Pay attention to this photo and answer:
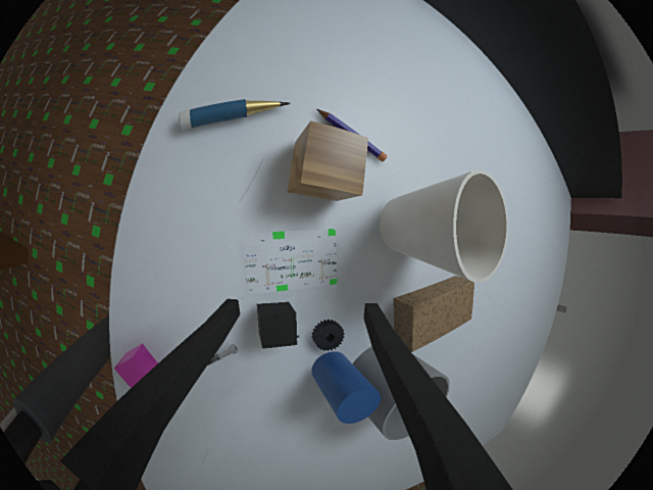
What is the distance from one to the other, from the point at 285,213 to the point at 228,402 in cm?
20.8

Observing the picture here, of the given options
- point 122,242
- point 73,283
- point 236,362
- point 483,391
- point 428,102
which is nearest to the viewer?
point 122,242

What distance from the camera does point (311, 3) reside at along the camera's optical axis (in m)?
0.18

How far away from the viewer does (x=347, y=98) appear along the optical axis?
0.21 metres

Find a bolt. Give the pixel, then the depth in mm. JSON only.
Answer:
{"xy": [224, 353], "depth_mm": 184}

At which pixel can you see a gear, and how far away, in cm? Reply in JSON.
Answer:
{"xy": [332, 338], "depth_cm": 22.0}

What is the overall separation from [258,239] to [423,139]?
229 millimetres

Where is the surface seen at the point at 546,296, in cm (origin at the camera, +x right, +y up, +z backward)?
(72.7, -17.0, -50.9)

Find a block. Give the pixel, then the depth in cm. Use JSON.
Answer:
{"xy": [277, 325], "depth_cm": 17.6}

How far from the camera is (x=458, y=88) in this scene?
27.8cm

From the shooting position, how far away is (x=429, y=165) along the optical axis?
25.8cm

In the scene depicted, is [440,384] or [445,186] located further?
[440,384]

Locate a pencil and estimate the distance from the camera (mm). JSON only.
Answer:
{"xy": [343, 126], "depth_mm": 205}

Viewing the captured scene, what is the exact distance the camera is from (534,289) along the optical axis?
44.2 cm

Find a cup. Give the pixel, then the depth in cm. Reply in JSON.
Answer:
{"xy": [435, 225], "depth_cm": 15.1}

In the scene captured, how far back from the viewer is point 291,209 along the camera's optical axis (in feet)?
0.67

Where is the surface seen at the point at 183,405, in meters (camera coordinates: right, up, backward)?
(-0.155, -0.174, -0.175)

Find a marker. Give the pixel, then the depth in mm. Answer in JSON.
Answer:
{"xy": [224, 111], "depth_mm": 159}

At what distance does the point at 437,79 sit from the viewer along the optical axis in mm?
260

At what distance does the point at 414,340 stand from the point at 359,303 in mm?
75

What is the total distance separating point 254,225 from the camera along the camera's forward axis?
19.3 centimetres

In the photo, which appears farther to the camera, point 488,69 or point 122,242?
point 488,69

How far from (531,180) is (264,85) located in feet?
1.95
